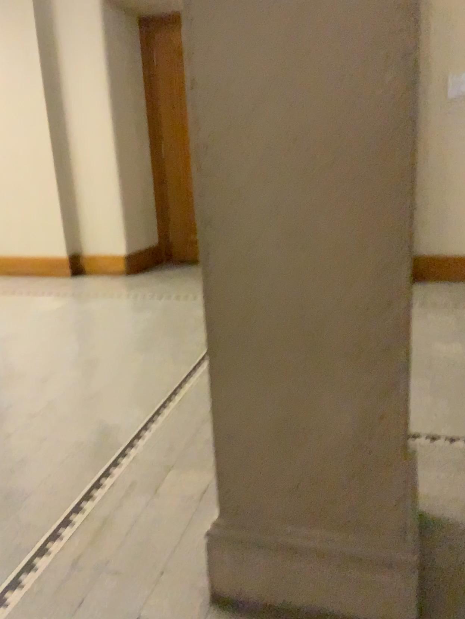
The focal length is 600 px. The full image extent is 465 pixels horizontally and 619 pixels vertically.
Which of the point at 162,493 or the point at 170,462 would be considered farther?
the point at 170,462

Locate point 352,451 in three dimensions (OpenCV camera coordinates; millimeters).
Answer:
(320, 377, 1614)

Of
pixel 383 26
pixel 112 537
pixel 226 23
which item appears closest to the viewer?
pixel 383 26

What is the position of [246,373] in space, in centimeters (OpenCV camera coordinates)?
(4, 17, 164)

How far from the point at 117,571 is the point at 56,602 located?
0.71ft

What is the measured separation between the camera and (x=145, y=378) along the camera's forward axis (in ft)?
11.9

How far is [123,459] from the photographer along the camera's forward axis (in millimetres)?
2731

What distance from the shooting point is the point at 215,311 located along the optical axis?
1.61m

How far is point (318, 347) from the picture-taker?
5.12 ft

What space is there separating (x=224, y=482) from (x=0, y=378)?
8.05 feet

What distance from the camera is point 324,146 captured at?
141 cm

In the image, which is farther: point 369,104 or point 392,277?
point 392,277

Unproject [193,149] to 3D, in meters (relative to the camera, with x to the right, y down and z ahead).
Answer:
(-0.10, -0.41, 1.49)

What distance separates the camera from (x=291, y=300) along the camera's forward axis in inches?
60.7

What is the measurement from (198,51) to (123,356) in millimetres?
2860

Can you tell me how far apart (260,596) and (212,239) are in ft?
3.50

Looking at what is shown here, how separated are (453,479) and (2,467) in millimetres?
1949

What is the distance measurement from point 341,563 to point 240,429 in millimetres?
462

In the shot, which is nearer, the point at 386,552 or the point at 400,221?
the point at 400,221

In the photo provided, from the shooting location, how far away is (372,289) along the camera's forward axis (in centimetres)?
148

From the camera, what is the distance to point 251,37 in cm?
138

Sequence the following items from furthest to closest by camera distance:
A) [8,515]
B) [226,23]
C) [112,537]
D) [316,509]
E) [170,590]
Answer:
1. [8,515]
2. [112,537]
3. [170,590]
4. [316,509]
5. [226,23]

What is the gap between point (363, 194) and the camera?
142cm
